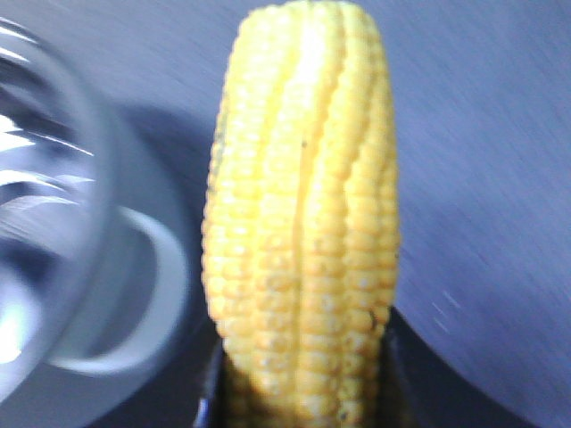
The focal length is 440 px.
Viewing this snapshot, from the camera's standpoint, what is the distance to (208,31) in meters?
0.424

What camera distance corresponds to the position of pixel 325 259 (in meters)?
0.082

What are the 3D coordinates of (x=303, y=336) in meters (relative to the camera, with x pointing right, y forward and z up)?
(0.003, 0.081, -0.025)

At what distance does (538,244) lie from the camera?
31.0 centimetres

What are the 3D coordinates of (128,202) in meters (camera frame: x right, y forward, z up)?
(-0.077, 0.212, 0.001)

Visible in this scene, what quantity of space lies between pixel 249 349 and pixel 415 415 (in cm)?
3.2

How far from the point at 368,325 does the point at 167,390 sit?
0.125 feet

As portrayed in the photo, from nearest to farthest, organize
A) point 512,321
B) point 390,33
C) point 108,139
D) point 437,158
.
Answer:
point 108,139, point 512,321, point 437,158, point 390,33

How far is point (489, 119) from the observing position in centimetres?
35.7

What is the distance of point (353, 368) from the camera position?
3.28 inches

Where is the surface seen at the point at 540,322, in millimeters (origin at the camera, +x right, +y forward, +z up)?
(164, 288, -77)

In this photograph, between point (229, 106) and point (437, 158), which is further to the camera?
point (437, 158)

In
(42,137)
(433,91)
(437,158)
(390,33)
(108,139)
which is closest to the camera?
(108,139)

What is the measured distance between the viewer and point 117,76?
40.9 centimetres

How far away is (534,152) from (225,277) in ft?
1.086

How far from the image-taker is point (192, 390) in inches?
2.71

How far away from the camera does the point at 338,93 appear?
8.9 centimetres

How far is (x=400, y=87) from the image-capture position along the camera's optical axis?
0.377 m

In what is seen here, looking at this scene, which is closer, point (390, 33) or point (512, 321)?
point (512, 321)

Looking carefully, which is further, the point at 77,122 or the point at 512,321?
the point at 512,321

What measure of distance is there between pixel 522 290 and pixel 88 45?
430 millimetres

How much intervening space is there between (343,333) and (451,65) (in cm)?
35.8

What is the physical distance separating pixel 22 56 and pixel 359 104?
223 millimetres
